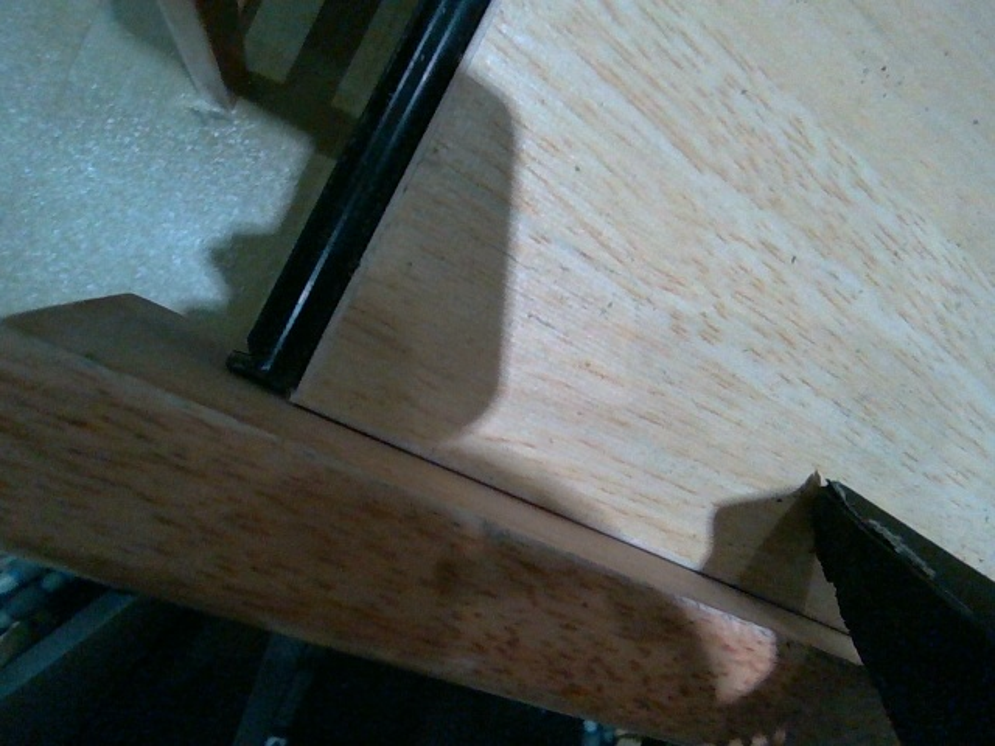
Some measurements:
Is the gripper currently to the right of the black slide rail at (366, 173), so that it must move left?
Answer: yes
